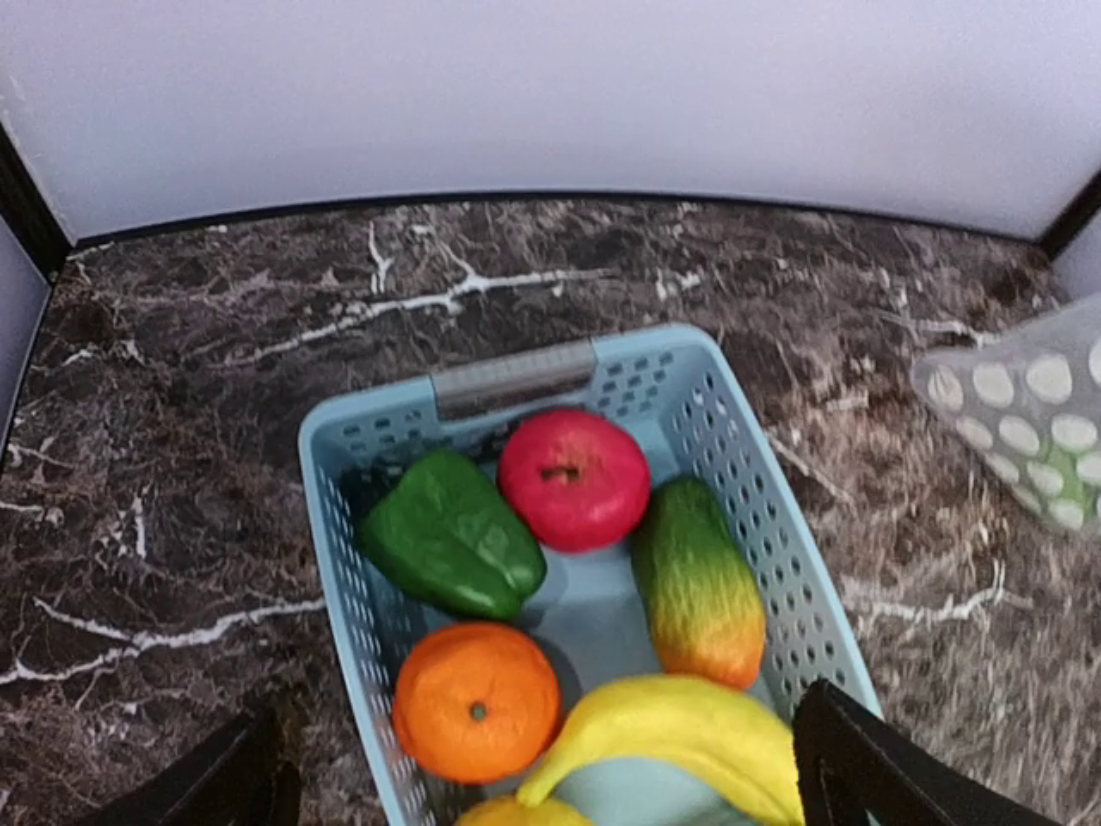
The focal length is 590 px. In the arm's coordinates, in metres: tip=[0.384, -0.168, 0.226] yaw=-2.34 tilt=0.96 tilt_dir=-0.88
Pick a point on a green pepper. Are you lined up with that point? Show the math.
Green pepper: at (451, 534)
Spot straight below the gripper: (496, 729)
Offset right in the picture ≈ -0.021 m
Offset up in the picture ≈ 0.084 m
Picture right, in the arm's axes = (cos(yaw), sin(yaw)) = (cos(-2.34), sin(-2.34)) = (-0.696, -0.718)
Picture up, in the arm's axes = (-sin(yaw), cos(yaw)) = (0.718, -0.696)
Move = offset right × picture right + offset up × picture up = -0.021 × (-0.696, -0.718) + 0.084 × (0.718, -0.696) = (0.075, -0.043) m
Target = tip + move = (0.384, -0.168) + (0.075, -0.043) = (0.459, -0.211) m
Length of the move = √(0.075² + (-0.043)²) = 0.086 m
Lined up (within 0.02 m)? 0.086 ≥ 0.02, so no
